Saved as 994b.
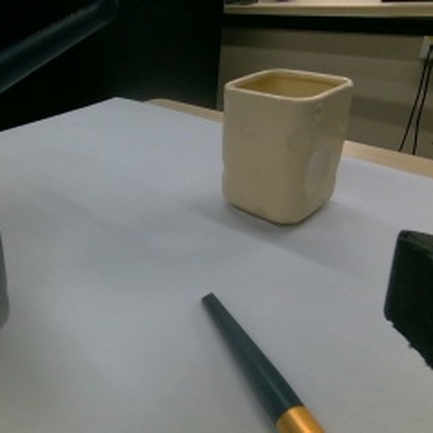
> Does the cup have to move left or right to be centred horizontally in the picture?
left
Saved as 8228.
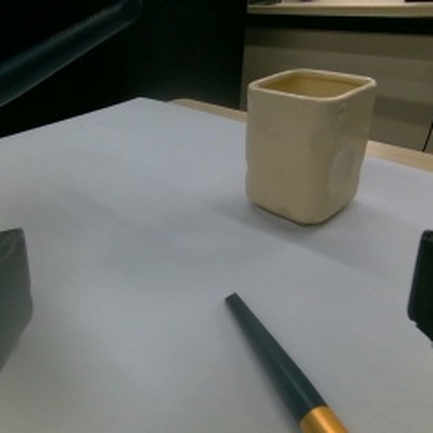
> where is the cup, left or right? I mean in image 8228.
right
